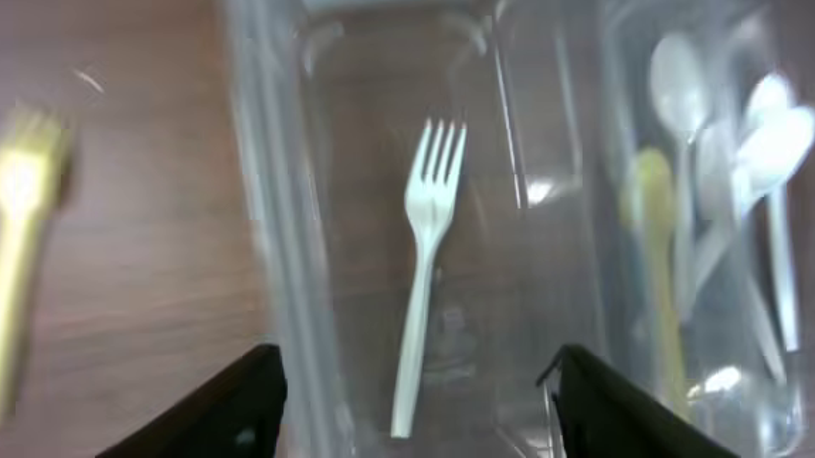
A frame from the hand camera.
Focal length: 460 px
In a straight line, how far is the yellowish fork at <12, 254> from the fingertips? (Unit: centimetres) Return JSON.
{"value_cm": 23.8}
